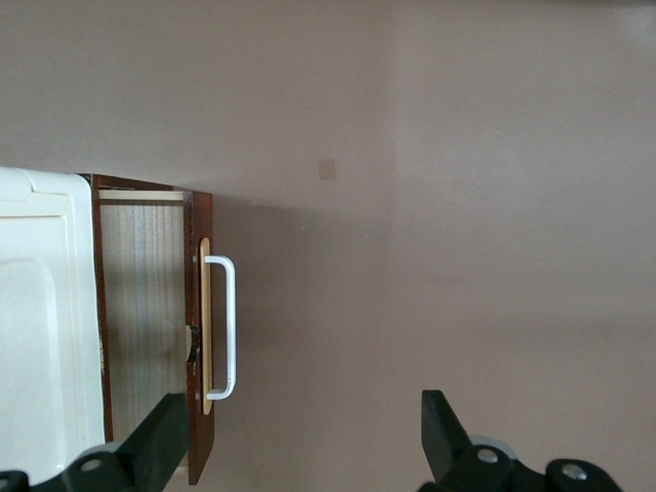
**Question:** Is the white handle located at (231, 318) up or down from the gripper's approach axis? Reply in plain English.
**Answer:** It's down in the gripper's frame.

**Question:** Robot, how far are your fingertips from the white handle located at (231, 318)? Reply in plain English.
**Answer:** It's 0.316 meters.

